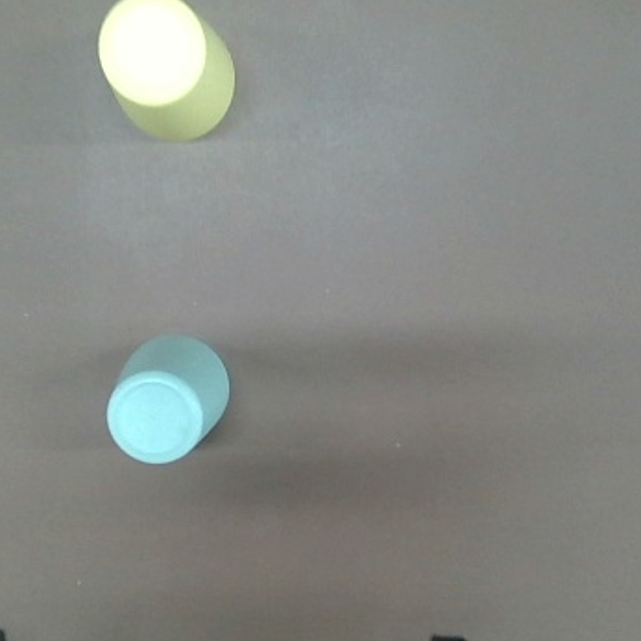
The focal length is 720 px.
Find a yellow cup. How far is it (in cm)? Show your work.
Pixel: (165, 63)
Endpoints: (122, 109), (207, 24)
Size in the image = √((207 − 122)² + (109 − 24)²) = 120 px
Physical size ≈ 6.3 cm
Depth = focal length × physical size ÷ size in the image = 720 × 6.3 ÷ 120 = 37.8 cm
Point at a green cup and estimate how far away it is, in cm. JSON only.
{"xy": [169, 399], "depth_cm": 40.9}
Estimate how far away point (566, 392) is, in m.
0.487
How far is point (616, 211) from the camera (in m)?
0.460
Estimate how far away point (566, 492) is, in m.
0.503
